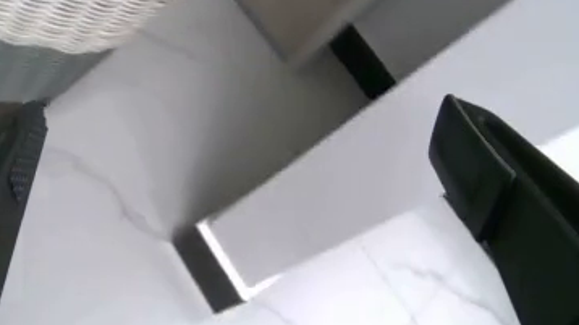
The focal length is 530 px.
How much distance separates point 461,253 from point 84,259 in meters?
1.02

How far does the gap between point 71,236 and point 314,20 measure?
0.76m

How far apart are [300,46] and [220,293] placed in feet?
2.17

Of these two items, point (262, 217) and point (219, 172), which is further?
point (219, 172)

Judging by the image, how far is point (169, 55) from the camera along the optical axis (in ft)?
3.65

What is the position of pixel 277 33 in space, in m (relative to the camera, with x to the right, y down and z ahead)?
(-0.037, -0.328, 1.326)

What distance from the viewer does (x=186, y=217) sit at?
0.98m

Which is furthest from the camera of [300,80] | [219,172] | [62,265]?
[300,80]

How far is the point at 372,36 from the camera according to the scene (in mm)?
1380

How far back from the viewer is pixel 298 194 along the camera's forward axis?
30.34 inches

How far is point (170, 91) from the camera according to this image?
3.525 ft

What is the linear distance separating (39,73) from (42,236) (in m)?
0.30

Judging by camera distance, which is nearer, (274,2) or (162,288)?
(162,288)

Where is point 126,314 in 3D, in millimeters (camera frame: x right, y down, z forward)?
(-266, 247, 838)

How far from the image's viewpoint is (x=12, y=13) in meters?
0.51

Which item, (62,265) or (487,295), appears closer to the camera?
(62,265)

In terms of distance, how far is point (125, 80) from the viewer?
101.0cm

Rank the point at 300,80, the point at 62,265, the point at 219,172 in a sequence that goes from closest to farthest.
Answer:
the point at 62,265 < the point at 219,172 < the point at 300,80

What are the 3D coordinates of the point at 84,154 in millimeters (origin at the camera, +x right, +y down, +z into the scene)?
(-366, -14, 891)

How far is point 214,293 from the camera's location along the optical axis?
926mm

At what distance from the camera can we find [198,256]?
0.93m

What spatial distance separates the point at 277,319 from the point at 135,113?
480mm

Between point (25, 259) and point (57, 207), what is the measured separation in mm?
102
